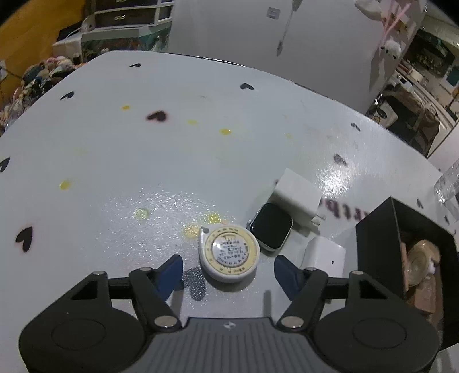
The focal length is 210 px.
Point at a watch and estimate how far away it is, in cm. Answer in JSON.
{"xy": [270, 229], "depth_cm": 20.1}
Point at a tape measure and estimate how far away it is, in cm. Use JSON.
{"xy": [229, 252], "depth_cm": 17.5}
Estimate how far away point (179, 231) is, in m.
0.194
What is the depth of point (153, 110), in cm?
27.7
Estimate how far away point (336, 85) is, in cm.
85.5
